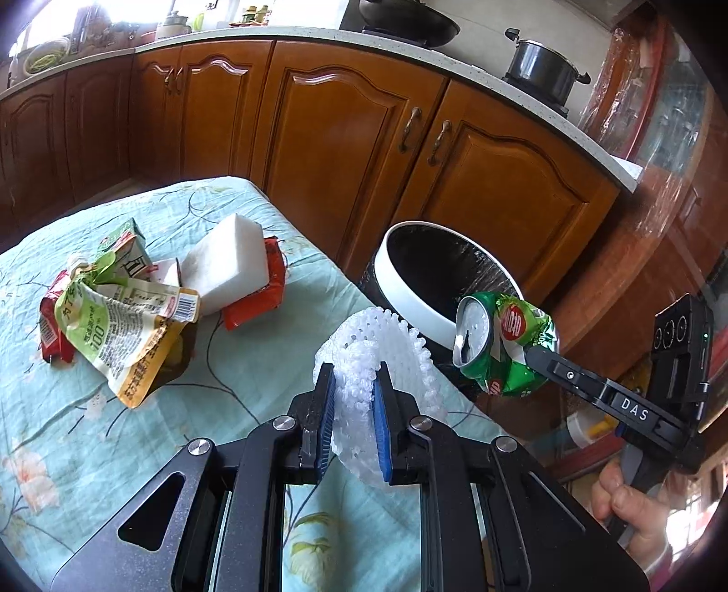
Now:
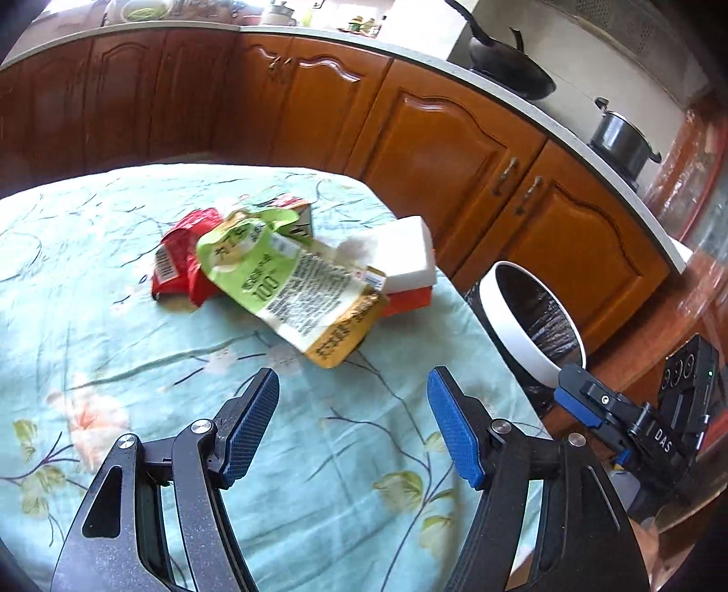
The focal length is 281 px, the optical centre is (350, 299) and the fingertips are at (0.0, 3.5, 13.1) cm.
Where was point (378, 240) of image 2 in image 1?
[205, 251]
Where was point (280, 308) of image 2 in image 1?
[107, 354]
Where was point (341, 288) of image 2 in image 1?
[140, 324]
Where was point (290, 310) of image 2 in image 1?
[113, 355]
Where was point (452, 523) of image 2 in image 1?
[324, 548]
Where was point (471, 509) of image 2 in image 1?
[361, 527]
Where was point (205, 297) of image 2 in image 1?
[73, 352]
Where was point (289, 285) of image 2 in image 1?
[110, 330]
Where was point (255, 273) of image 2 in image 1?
[89, 325]
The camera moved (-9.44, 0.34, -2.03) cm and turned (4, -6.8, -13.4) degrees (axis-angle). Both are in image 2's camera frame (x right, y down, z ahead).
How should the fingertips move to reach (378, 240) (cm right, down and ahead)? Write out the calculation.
In image 1: (205, 251)
Lens distortion: too large to triangulate
Estimated depth ≈ 21.2 cm
Right of the camera = (x - centre x) · depth / focal length = (378 - 350) · 21.2 / 281 = 2.1 cm
Down from the camera = (y - centre y) · depth / focal length = (240 - 299) · 21.2 / 281 = -4.5 cm
From the fingertips = (right, down, depth) - fingertips = (2.1, -4.5, 21.2) - (0.0, 3.5, 13.1) = (2.1, -8.0, 8.1) cm
Would closing now pinch that exact spot? no
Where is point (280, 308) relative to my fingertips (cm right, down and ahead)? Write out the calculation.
In image 1: (107, 354)
Lens distortion: too large to triangulate
Estimated depth ≈ 15.1 cm
Right of the camera = (x - centre x) · depth / focal length = (280 - 350) · 15.1 / 281 = -3.8 cm
Down from the camera = (y - centre y) · depth / focal length = (308 - 299) · 15.1 / 281 = 0.5 cm
From the fingertips = (right, down, depth) - fingertips = (-3.8, 0.5, 15.1) - (0.0, 3.5, 13.1) = (-3.8, -3.0, 2.0) cm
Would closing now pinch that exact spot? no
